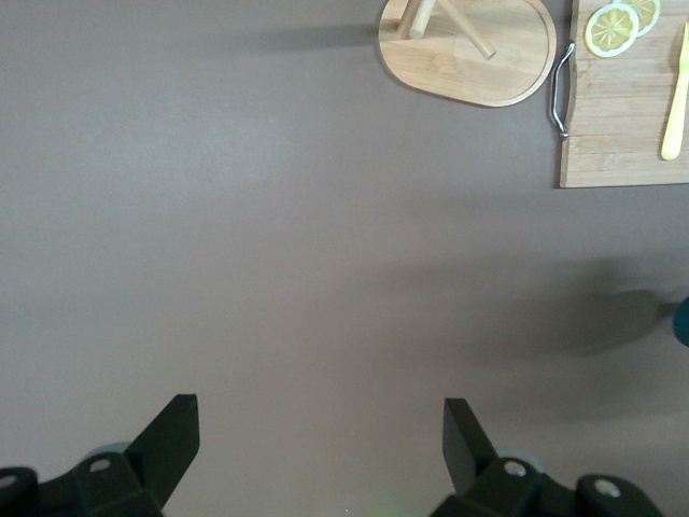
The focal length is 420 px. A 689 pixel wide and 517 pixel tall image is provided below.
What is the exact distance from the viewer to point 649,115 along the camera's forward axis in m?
0.52

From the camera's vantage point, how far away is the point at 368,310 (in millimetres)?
584

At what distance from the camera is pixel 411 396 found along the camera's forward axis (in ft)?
2.02

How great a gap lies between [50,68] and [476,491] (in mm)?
638

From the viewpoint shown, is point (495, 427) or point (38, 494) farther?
point (495, 427)

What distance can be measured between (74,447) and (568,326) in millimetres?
749

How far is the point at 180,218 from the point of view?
1.801 ft

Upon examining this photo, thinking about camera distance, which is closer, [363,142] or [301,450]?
[363,142]

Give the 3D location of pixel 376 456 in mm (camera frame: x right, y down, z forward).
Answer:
(43, 294, 634)

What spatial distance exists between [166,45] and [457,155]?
387 millimetres

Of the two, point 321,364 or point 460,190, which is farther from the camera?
point 321,364

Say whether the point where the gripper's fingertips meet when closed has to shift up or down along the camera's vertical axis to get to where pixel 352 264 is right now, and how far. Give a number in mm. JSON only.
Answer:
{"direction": "up", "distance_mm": 60}

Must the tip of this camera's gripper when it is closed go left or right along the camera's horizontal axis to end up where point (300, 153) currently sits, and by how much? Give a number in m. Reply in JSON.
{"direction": "left", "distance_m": 0.050}

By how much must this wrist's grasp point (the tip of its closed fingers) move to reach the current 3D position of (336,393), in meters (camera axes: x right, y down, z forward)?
(-0.006, 0.129, 0.446)

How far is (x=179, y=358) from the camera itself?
59.1 centimetres

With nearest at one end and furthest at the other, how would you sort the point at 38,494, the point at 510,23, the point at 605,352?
the point at 38,494
the point at 510,23
the point at 605,352

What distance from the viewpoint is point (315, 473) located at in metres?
0.64

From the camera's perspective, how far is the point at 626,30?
496 mm

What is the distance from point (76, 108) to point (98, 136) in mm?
40

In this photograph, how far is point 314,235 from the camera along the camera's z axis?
1.836 ft

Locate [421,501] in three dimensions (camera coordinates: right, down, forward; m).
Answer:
(0.116, 0.376, 0.654)

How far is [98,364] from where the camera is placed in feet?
1.93

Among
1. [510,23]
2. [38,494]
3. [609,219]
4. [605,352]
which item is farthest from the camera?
[605,352]

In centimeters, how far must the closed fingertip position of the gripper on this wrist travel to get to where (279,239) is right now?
41.4

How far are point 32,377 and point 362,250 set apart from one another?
0.50 metres

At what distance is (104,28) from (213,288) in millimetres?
343

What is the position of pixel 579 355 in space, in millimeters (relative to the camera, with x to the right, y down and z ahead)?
(341, 137, 609)
